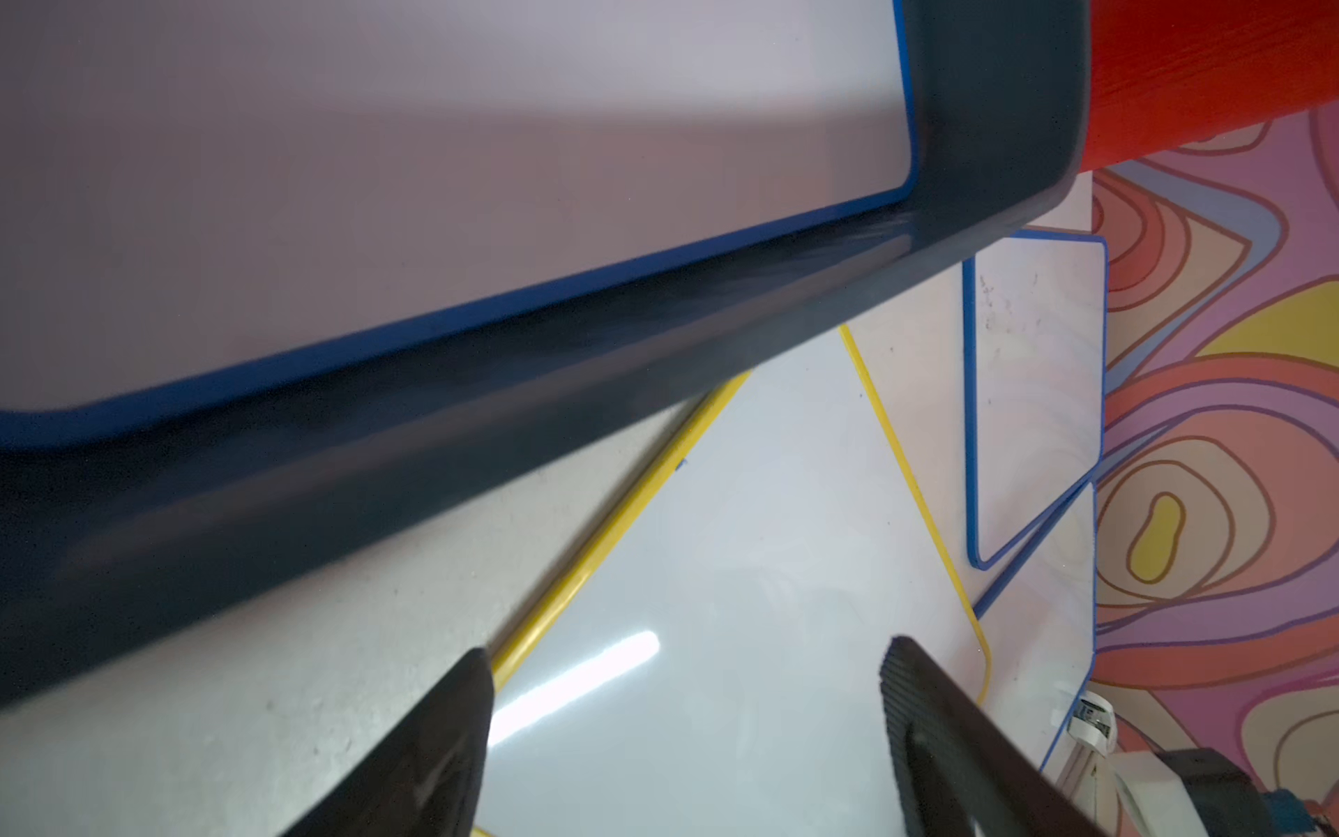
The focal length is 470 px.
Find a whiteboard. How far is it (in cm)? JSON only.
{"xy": [1034, 283], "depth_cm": 34.5}
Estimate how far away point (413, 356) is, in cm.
10.6
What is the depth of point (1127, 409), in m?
0.474
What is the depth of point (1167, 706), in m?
0.486
